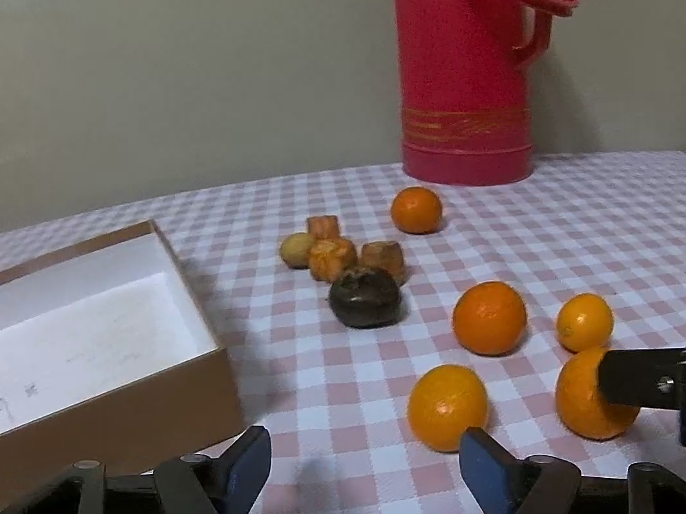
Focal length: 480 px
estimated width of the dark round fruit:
4.0 cm
